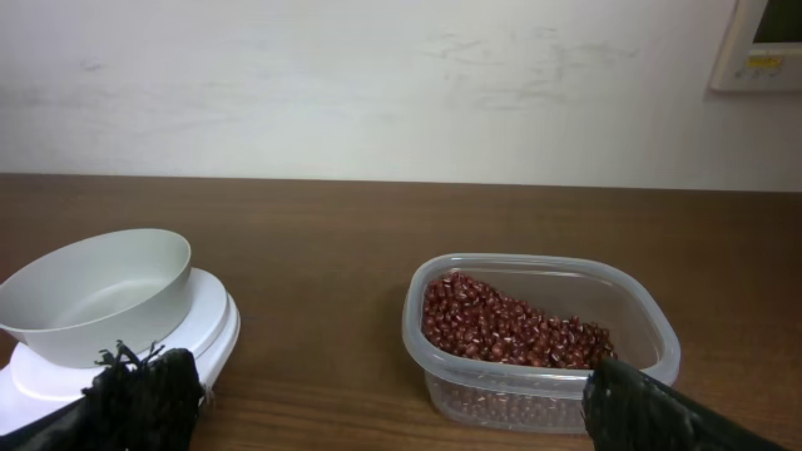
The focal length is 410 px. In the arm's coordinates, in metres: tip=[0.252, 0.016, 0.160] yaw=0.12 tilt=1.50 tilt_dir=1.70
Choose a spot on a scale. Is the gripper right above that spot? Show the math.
Scale: pixel (40, 386)
Where the gripper would land: below the picture
Gap right in the picture ≈ -0.239 m
Gap up in the picture ≈ 0.112 m
Picture right, in the arm's axes = (cos(yaw), sin(yaw)) = (cos(0.12), sin(0.12)) = (0.993, 0.120)
Picture up, in the arm's axes = (-sin(yaw), cos(yaw)) = (-0.120, 0.993)
Move = gap right × picture right + gap up × picture up = -0.239 × (0.993, 0.120) + 0.112 × (-0.120, 0.993) = (-0.251, 0.083) m
Target = tip + move = (0.252, 0.016) + (-0.251, 0.083) = (0.001, 0.099) m
Distance to move = √((-0.251)² + 0.083²) = 0.264 m
Lined up (within 0.02 m)? 0.264 ≥ 0.02, so no
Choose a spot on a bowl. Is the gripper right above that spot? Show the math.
Bowl: pixel (98, 295)
Where the gripper would land: below the picture
Gap right in the picture ≈ -0.251 m
Gap up in the picture ≈ 0.192 m
Picture right, in the arm's axes = (cos(yaw), sin(yaw)) = (cos(0.12), sin(0.12)) = (0.993, 0.120)
Picture up, in the arm's axes = (-sin(yaw), cos(yaw)) = (-0.120, 0.993)
Move = gap right × picture right + gap up × picture up = -0.251 × (0.993, 0.120) + 0.192 × (-0.120, 0.993) = (-0.272, 0.161) m
Target = tip + move = (0.252, 0.016) + (-0.272, 0.161) = (-0.020, 0.177) m
Distance to move = √((-0.272)² + 0.161²) = 0.316 m
Lined up (within 0.02 m)? 0.316 ≥ 0.02, so no
